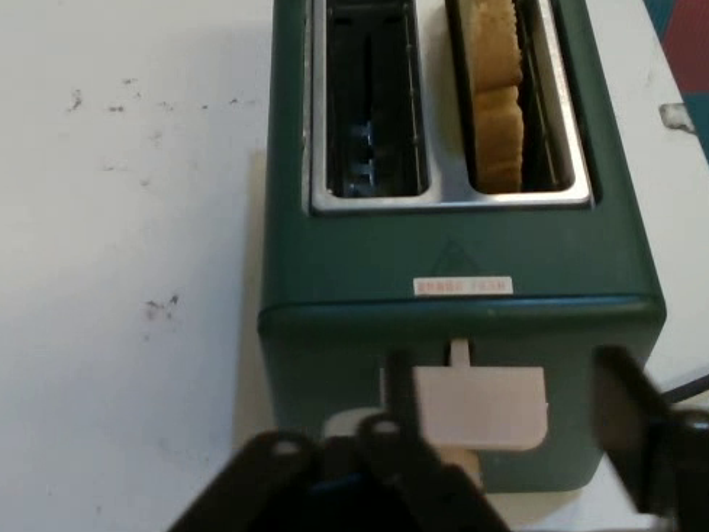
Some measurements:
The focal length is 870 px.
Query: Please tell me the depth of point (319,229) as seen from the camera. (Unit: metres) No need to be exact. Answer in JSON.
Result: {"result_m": 0.29}
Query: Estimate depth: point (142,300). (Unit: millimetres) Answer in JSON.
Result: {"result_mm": 477}
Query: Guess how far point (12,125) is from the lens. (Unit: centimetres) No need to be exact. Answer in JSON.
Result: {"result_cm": 55}
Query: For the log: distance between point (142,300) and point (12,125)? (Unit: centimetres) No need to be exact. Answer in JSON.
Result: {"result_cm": 17}
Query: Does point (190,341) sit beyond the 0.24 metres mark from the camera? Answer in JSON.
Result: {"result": true}
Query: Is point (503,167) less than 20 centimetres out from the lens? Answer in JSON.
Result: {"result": false}
